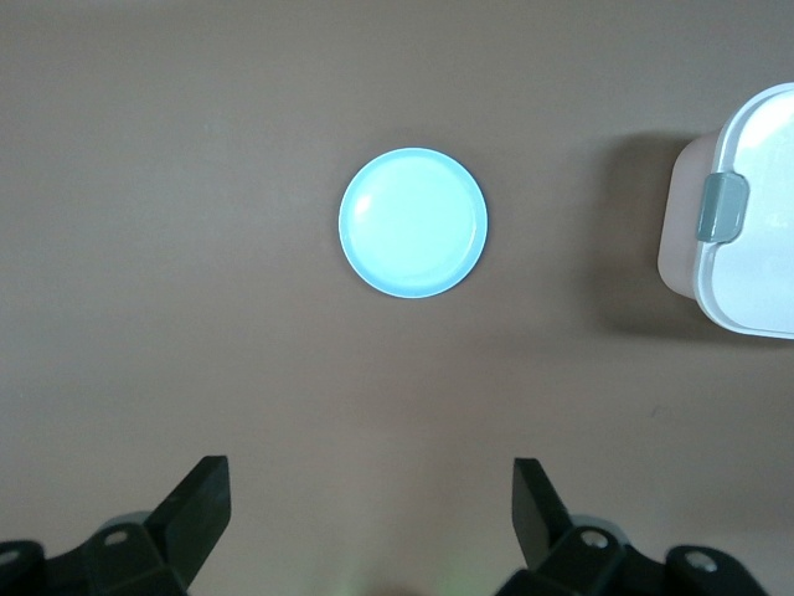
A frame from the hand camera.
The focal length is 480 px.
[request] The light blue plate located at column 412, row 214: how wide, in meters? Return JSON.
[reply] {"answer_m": 0.18}
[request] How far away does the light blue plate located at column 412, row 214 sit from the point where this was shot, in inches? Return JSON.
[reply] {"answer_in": 24}
